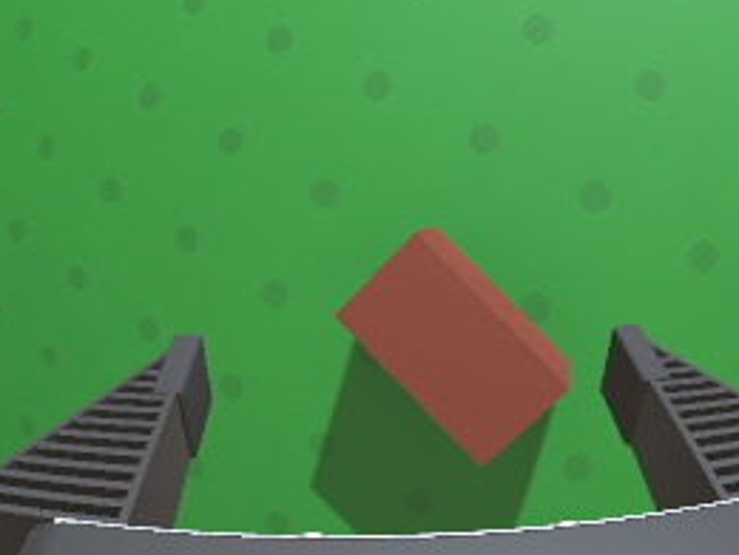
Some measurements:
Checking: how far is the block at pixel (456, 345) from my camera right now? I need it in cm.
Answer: About 22 cm
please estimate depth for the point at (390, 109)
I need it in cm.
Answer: About 26 cm
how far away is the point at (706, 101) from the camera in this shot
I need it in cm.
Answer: About 22 cm
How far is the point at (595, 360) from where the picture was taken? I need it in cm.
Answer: About 25 cm
